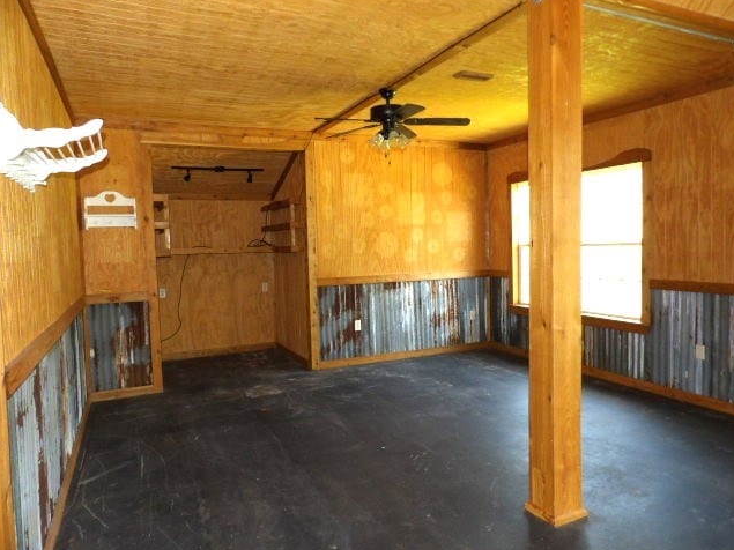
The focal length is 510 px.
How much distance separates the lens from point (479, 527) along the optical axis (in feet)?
7.97

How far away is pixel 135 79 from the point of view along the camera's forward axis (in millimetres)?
3692

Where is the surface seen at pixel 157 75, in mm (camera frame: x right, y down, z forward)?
(-1477, -1407, 3621)

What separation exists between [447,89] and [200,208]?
3801 millimetres

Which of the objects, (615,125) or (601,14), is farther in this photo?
(615,125)

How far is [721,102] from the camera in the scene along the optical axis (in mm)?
3891

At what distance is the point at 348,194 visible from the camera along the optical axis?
5762 mm

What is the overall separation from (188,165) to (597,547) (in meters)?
5.31

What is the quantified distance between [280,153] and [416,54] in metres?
2.79

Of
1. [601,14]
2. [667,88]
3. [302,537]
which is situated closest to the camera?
[302,537]

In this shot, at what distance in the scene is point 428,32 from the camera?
3013 mm

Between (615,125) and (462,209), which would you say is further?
(462,209)

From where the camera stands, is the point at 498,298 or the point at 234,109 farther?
the point at 498,298

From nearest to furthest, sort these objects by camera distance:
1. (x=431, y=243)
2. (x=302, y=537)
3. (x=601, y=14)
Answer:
1. (x=302, y=537)
2. (x=601, y=14)
3. (x=431, y=243)

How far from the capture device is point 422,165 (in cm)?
611

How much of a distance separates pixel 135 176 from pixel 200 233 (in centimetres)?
183

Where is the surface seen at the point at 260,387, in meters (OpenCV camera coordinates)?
(-1.04, 1.10, 5.02)

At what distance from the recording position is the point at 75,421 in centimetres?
353

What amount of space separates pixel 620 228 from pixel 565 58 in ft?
10.0

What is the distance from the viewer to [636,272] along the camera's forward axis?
4673 mm

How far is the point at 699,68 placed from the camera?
370 cm

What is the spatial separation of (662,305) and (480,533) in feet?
9.84

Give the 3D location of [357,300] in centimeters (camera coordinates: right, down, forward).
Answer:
(-10, 30, 584)
